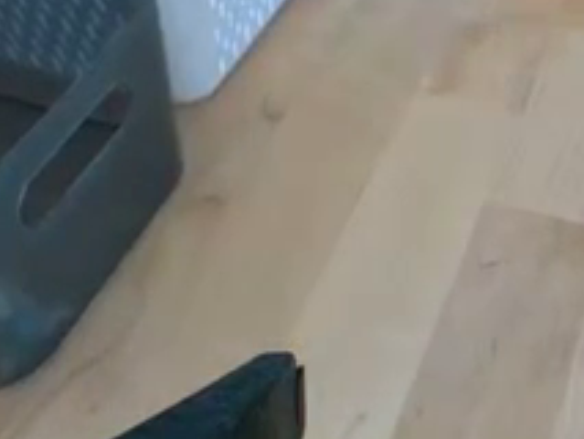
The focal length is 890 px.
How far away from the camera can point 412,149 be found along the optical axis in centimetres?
35.3

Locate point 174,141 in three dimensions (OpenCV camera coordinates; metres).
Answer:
(-0.042, -0.029, 0.345)

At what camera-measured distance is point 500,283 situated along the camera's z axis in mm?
305

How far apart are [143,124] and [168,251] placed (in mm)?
47

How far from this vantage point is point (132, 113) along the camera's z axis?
31.1 centimetres

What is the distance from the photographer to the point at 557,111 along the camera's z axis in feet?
1.165

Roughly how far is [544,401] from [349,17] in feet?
0.693

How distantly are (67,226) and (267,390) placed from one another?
0.697ft

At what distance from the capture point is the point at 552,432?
267 millimetres

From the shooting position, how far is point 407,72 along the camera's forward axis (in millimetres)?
382

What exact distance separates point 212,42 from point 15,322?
5.36 inches

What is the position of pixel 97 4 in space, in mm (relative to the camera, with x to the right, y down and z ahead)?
(-68, -78, 342)

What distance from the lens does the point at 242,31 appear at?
38.8cm

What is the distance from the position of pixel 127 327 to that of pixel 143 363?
0.016m

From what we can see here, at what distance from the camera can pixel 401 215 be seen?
0.332 metres

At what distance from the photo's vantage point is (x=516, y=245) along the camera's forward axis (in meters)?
0.315

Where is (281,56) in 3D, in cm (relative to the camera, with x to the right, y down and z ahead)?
(-0.3, -7.2, 40.0)

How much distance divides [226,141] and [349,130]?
0.050 meters
